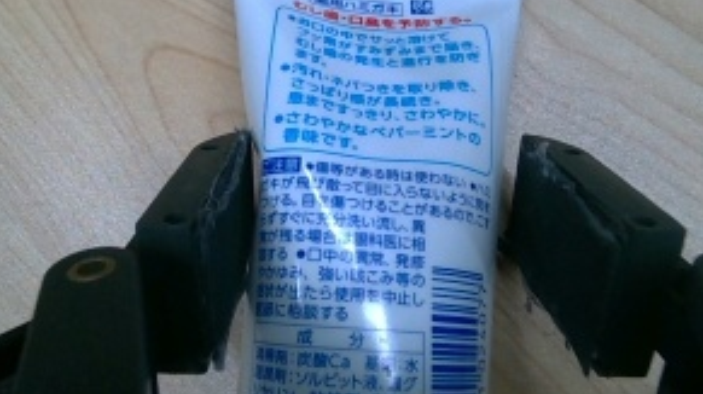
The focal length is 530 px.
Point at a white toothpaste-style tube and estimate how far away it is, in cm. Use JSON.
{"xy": [375, 30], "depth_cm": 10.2}
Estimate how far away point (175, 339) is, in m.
0.069
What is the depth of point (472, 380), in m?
0.078
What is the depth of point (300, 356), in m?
0.076
